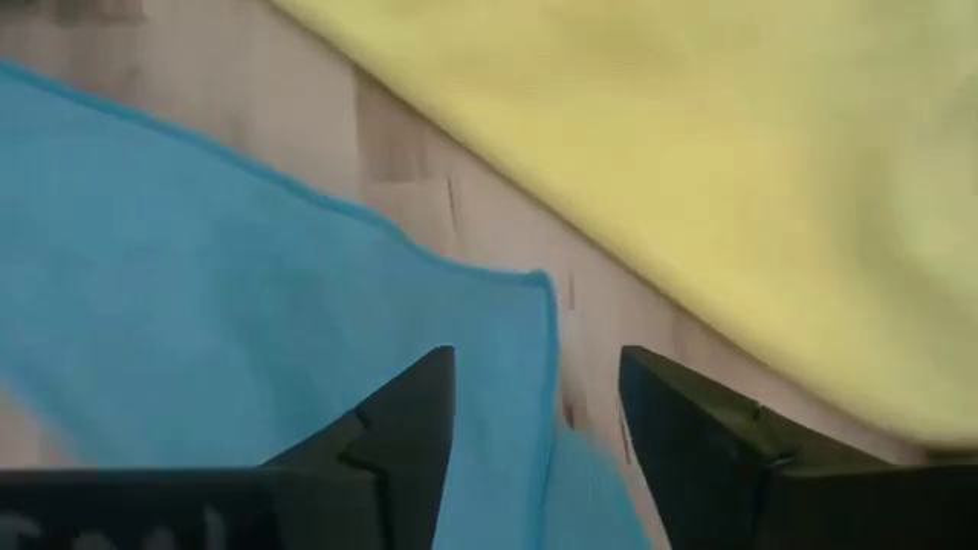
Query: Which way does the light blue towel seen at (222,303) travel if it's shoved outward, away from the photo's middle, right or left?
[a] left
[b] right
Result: [a]
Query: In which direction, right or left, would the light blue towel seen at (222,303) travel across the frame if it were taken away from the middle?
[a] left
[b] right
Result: [a]
